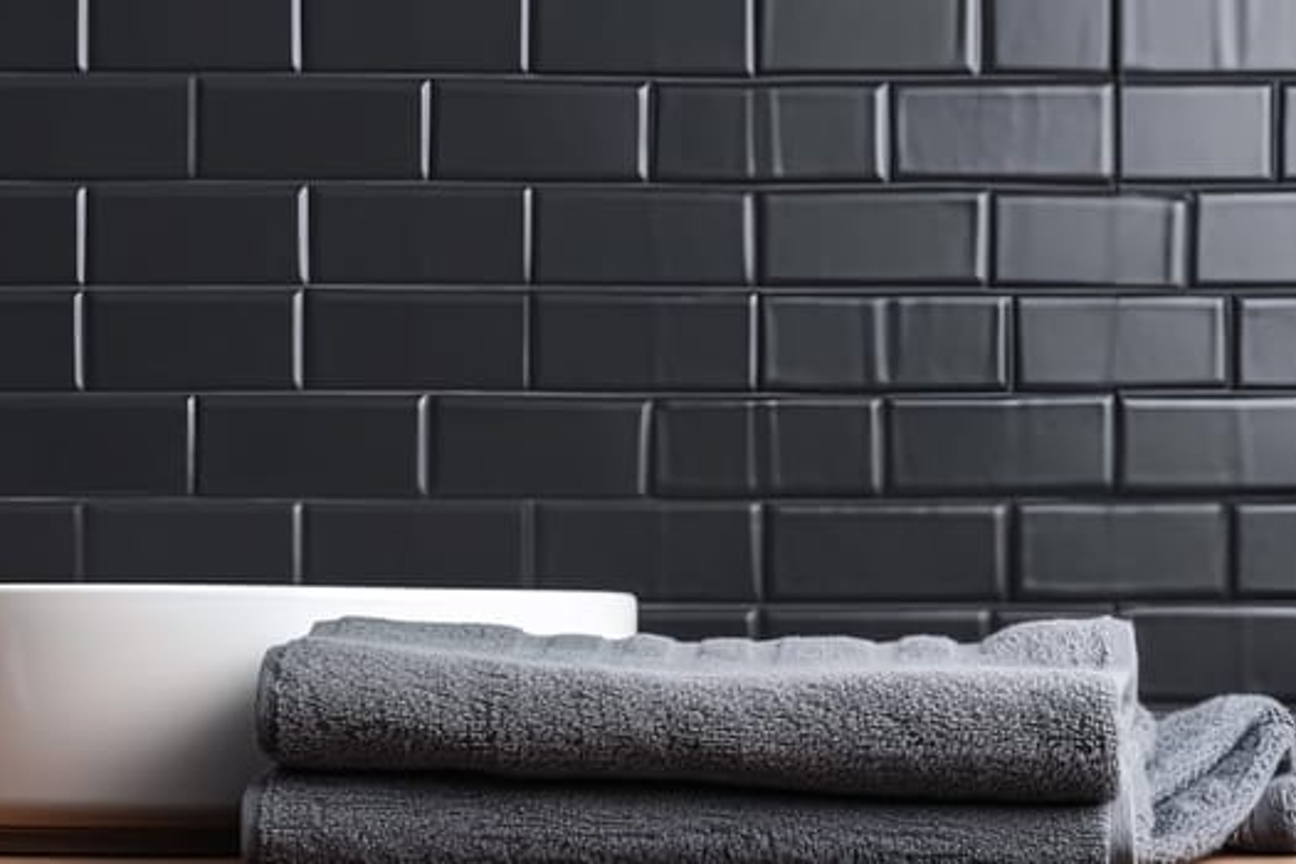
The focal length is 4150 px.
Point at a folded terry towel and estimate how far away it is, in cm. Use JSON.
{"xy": [714, 712], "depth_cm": 176.9}
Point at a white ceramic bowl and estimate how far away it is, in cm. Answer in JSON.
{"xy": [82, 692], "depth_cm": 192.5}
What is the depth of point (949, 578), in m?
2.272
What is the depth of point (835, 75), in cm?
229.6
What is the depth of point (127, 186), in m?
2.295
